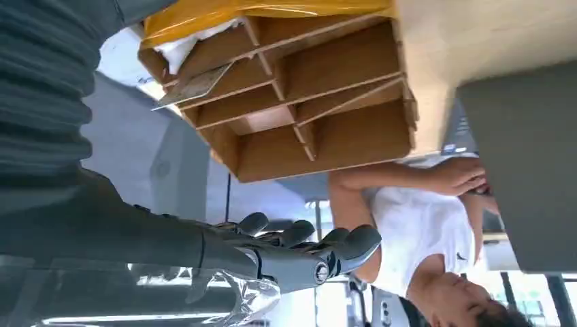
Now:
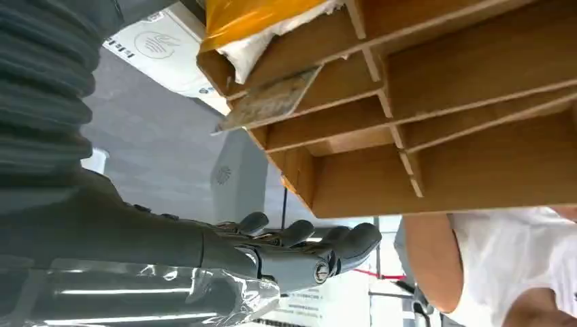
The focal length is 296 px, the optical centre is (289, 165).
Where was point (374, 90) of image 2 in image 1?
[269, 80]
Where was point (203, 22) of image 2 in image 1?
[143, 27]
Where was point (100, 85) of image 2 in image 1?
hidden
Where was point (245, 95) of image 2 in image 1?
[177, 82]
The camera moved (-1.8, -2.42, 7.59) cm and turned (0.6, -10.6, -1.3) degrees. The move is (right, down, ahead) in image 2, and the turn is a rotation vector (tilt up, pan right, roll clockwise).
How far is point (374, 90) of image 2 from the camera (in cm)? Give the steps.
Same point in image 1: (269, 80)
Lens distortion: small
Corrected for the turn = (269, 80) rotated by (-0.6, 10.6, 1.3) degrees = (326, 83)
Disparity in x = 326 - 374 = -48 px
Pixels from centre = 326 - 289 = 37 px
Depth = (focal length * move right - pixels from centre * move ahead) / disparity = (296 * (-1.8) - 37 * 7.59) / (-48) = (-532.8 - 280.83) / (-48) = -813.63 / (-48) = 17.0 cm
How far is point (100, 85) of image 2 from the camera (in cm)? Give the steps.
Same point in image 1: hidden, so can't triangulate
Depth ~ 173.0 cm
